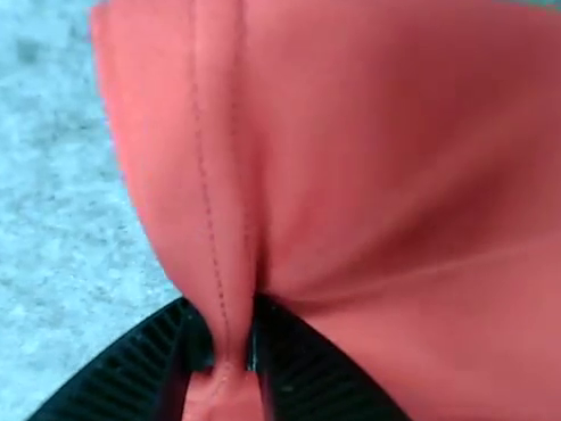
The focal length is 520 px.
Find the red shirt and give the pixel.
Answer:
(403, 180)

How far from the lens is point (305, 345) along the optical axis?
3.95 inches

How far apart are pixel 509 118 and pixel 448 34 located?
1.7cm

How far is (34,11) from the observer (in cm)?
7.6

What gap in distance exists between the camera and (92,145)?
0.090 metres

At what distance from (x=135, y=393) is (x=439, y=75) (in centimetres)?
7.2

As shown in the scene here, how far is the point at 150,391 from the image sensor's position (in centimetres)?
9.1

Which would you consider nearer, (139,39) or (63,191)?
(139,39)

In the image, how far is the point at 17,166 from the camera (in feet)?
0.301

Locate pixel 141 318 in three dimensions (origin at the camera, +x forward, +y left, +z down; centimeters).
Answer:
(12.0, 3.3, 2.5)

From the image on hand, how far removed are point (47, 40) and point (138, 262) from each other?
0.159 feet

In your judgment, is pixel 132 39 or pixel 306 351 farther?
pixel 306 351

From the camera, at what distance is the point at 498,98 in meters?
0.080

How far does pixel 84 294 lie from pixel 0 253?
0.065 feet

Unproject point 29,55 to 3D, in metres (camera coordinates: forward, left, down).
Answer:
(0.080, 0.040, -0.025)

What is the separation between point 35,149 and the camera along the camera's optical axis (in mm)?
90

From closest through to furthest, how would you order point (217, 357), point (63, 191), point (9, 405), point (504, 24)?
point (504, 24) < point (63, 191) < point (217, 357) < point (9, 405)

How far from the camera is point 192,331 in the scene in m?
0.113
